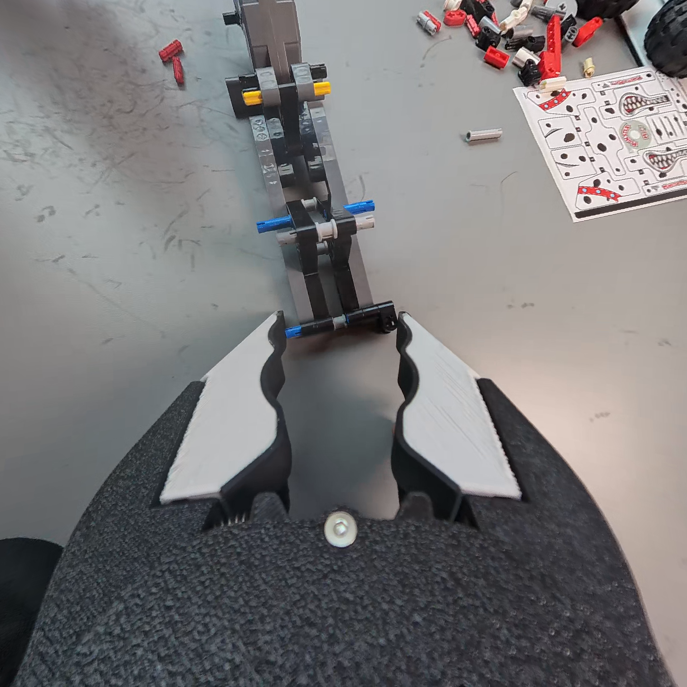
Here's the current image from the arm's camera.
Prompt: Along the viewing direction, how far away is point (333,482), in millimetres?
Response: Approximately 142 mm.

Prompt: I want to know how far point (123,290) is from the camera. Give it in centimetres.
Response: 14.8 cm or so.

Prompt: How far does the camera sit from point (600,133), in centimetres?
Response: Somewhere near 20.4 cm.

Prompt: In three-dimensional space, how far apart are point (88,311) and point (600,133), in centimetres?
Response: Straight line: 34.2 cm.

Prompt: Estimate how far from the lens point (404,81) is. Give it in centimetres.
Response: Looks like 19.3 cm.

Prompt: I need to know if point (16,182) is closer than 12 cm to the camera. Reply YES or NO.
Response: NO

